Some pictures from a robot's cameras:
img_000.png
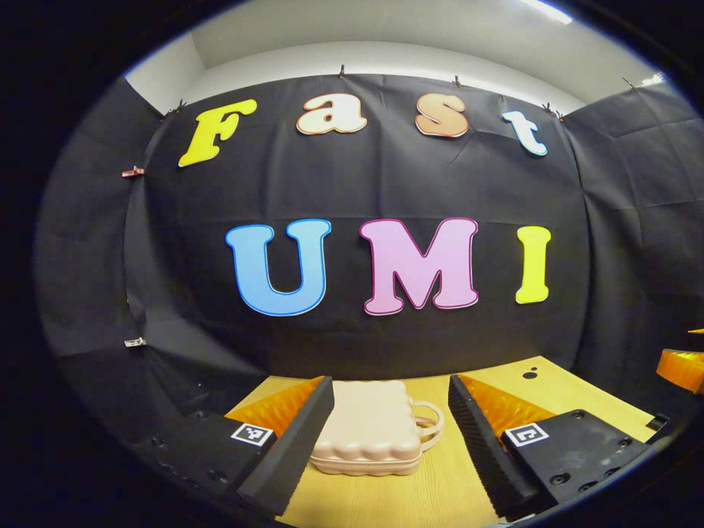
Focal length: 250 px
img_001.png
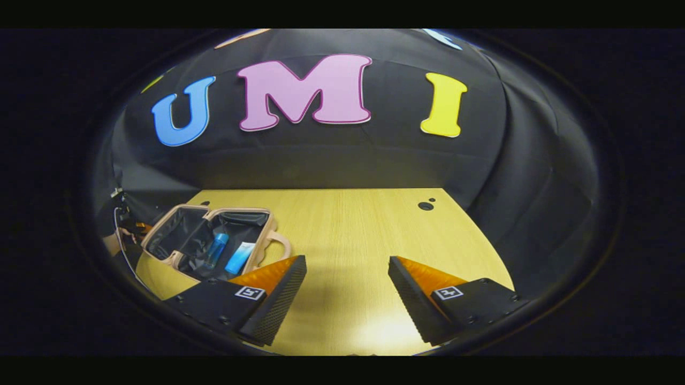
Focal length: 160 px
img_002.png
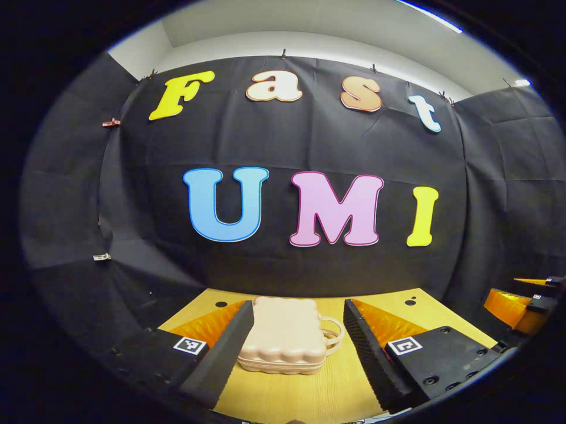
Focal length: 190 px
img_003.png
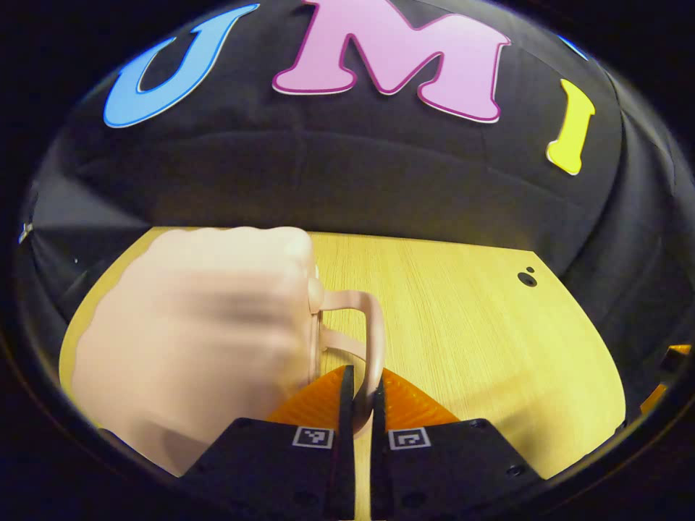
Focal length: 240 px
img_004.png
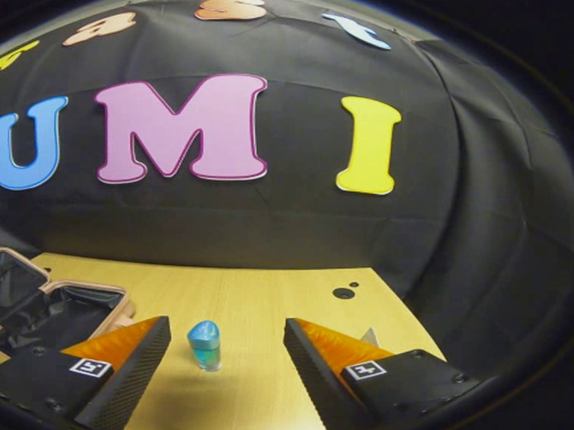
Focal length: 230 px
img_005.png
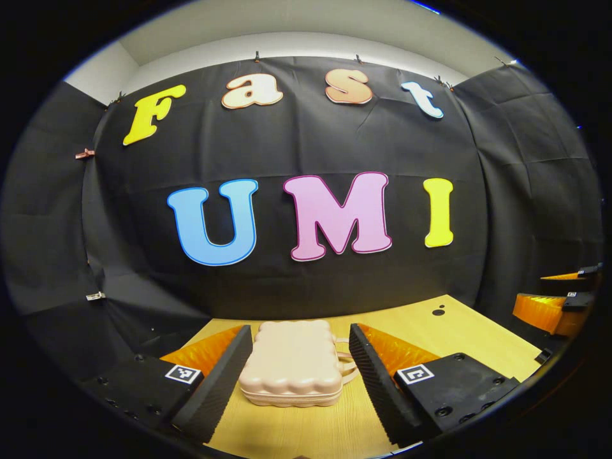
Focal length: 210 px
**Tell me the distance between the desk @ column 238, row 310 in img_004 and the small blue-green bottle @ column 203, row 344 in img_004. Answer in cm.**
About 22.3 centimeters.

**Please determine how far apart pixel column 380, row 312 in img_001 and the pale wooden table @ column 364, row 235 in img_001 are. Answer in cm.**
About 23.0 centimeters.

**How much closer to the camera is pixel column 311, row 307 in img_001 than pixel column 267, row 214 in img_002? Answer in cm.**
50.0 centimeters.

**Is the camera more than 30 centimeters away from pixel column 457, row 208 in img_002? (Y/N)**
Y.

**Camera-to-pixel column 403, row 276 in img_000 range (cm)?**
About 72.8 centimeters.

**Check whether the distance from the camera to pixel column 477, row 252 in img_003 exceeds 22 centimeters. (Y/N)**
Y.

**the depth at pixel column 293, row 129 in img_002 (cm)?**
About 69.7 centimeters.

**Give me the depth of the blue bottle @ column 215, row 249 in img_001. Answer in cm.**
About 30.2 centimeters.

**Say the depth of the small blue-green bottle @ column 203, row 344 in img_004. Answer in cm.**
About 19.3 centimeters.

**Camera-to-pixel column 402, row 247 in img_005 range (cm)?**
About 74.4 centimeters.

